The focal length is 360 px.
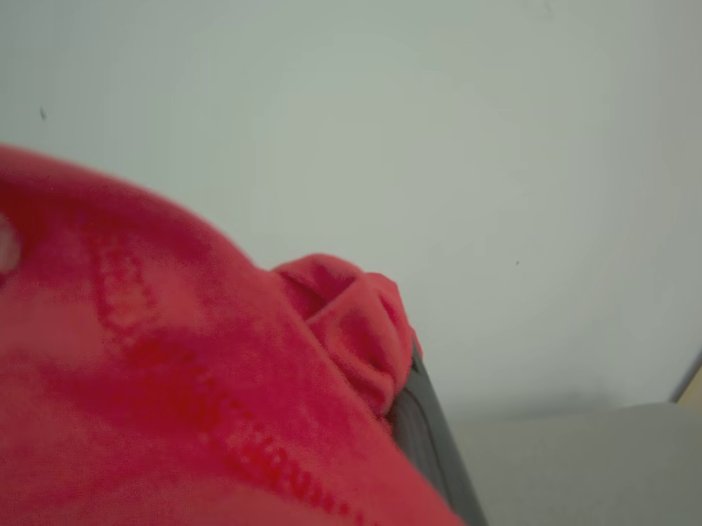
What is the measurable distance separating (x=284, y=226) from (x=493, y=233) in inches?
10.11

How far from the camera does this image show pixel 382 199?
15.35 inches

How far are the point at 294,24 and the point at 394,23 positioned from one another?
92 mm

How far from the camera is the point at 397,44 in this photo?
13.57 inches

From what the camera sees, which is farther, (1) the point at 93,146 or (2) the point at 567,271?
(2) the point at 567,271

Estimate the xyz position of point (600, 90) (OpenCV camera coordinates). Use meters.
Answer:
(0.303, -0.212, 0.420)

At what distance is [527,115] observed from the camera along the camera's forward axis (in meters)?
0.405

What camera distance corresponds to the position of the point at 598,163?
0.454 m

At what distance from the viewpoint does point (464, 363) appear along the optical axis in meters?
0.501

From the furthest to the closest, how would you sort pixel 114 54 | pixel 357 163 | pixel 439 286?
pixel 439 286
pixel 357 163
pixel 114 54

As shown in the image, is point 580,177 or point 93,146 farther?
point 580,177

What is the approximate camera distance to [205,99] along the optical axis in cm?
31.9

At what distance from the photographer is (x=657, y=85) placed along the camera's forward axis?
1.442 feet

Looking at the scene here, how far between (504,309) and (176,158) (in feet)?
1.423

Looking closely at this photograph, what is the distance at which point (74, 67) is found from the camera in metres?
0.288

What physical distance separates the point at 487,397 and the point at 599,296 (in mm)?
247

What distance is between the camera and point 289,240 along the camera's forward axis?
14.84 inches

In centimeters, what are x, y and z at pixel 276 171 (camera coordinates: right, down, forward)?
(-7.2, -8.7, 35.2)

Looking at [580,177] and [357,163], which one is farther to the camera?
[580,177]

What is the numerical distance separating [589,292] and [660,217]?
166mm

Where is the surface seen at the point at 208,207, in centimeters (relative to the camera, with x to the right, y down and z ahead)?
(-13.3, -5.1, 34.6)

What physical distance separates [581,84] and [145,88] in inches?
17.94

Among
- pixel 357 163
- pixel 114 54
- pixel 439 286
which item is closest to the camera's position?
pixel 114 54
